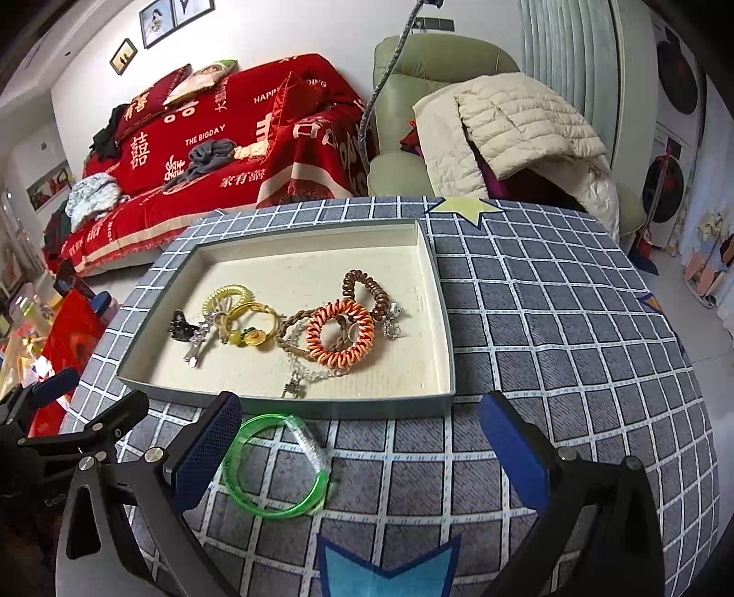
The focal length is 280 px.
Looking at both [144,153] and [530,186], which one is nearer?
[530,186]

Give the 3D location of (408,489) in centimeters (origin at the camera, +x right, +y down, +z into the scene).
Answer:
(3.1, 10.9, 15.0)

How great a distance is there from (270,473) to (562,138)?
0.741 metres

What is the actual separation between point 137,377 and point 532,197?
0.783 metres

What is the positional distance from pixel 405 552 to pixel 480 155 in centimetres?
67.9

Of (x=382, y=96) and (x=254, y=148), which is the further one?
(x=254, y=148)

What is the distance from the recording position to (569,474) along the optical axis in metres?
0.052

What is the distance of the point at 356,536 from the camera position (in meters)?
0.131

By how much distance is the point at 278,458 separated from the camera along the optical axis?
0.172 meters

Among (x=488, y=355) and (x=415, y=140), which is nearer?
(x=488, y=355)

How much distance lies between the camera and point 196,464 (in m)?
0.067

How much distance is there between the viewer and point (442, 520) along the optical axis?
132 millimetres

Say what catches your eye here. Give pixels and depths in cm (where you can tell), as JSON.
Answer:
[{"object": "orange coil tie", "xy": [341, 332]}, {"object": "brown coil tie", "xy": [371, 287]}, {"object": "chain", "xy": [303, 372]}, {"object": "shallow cream tray", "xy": [285, 404], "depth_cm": 16.9}, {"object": "green bangle", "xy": [275, 464]}]

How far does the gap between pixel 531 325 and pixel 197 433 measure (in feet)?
0.841

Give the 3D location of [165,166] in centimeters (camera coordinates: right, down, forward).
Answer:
(-126.0, -96.1, 132.8)

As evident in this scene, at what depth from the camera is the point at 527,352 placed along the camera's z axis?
0.205m

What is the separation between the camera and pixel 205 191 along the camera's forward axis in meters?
0.964

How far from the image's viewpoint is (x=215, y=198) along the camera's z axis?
3.142ft
